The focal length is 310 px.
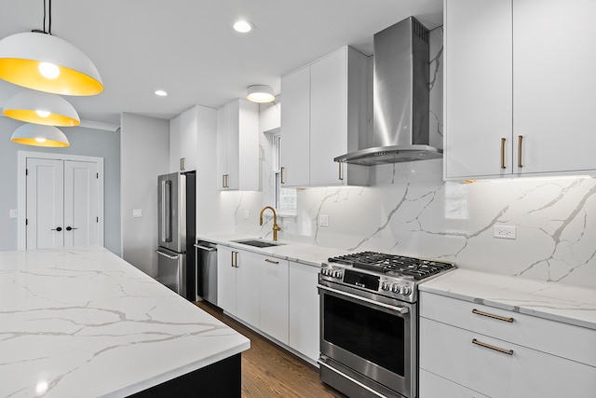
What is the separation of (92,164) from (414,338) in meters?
5.24

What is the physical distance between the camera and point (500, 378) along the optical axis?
144 centimetres

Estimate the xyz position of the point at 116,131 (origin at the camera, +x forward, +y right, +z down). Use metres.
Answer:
(5.23, -3.01, -1.12)

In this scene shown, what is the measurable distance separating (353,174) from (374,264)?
779 millimetres

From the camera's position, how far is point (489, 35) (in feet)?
5.60

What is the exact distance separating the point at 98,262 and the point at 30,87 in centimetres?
124

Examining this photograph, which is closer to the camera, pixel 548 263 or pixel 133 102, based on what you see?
pixel 548 263

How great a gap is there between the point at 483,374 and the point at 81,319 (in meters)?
1.75

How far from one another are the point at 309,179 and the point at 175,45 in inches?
60.1

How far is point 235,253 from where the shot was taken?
10.6 ft

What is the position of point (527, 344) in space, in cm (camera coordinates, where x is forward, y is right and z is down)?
(137, 100, 63)

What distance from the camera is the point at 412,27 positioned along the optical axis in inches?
83.5

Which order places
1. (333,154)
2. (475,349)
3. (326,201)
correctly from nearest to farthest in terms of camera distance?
(475,349)
(333,154)
(326,201)

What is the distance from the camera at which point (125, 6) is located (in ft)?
6.51

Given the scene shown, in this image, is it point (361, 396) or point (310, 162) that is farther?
point (310, 162)

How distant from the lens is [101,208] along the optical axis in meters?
5.03

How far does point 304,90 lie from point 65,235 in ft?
14.1

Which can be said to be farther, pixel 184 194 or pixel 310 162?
pixel 184 194

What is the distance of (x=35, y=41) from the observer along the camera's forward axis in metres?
1.15

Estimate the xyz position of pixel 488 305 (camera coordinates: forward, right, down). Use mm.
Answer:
(1462, 886, 494)

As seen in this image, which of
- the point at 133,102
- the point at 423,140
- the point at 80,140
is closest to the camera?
the point at 423,140

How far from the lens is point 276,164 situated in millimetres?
3869

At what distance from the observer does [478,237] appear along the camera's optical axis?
2.05 m
